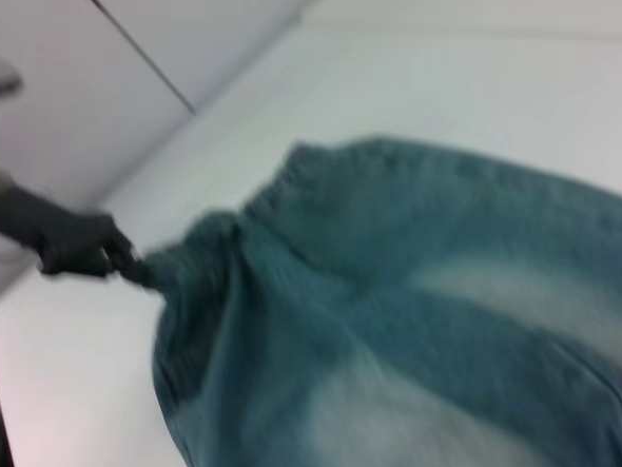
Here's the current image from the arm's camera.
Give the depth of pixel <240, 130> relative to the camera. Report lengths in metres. 0.816 m.
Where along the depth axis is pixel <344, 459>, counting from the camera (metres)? 0.395 m.
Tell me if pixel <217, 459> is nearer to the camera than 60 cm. Yes.
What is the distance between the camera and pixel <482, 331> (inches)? 15.1 in.
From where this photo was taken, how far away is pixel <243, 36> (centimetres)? 94.2 cm.
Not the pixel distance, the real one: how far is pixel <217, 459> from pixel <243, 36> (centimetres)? 67.1 cm.
